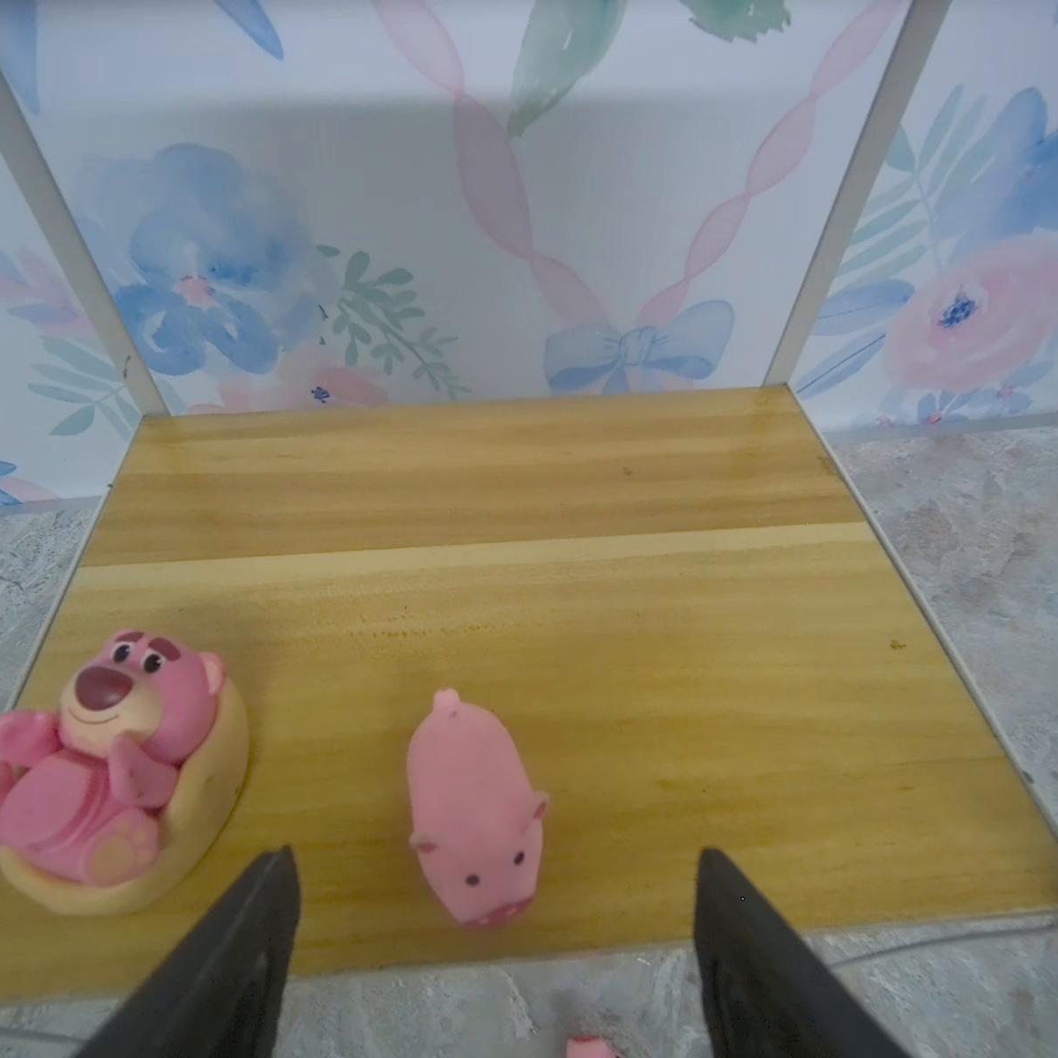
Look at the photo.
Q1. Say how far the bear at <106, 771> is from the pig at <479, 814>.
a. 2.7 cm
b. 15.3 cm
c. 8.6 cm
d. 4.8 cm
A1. c

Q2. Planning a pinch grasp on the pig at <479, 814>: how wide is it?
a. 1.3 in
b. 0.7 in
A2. a

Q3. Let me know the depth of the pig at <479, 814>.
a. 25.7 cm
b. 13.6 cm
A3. b

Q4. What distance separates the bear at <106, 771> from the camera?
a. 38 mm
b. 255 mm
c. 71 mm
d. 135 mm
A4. d

